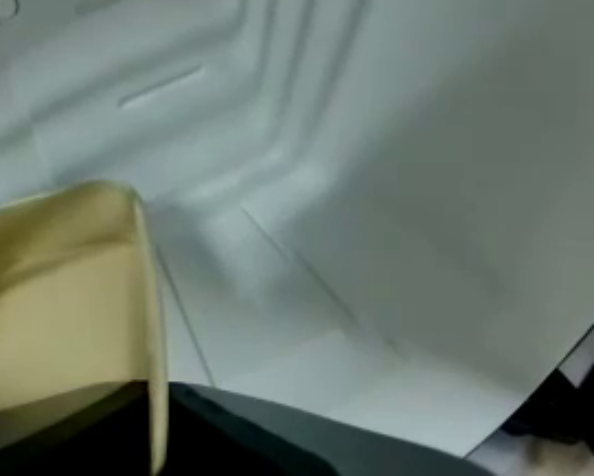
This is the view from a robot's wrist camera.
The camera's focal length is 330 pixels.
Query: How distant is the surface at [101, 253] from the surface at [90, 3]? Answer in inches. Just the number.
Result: 5.6
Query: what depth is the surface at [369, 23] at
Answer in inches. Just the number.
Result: 4.9
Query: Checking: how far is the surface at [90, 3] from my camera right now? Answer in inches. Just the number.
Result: 5.1
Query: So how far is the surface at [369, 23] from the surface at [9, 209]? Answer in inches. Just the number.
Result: 7.7
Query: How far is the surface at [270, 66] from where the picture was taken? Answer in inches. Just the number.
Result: 7.6
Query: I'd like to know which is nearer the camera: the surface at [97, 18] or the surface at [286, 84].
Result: surface at [97, 18]
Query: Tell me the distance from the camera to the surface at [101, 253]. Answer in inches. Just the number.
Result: 6.2
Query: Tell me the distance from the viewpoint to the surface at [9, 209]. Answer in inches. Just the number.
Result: 5.2
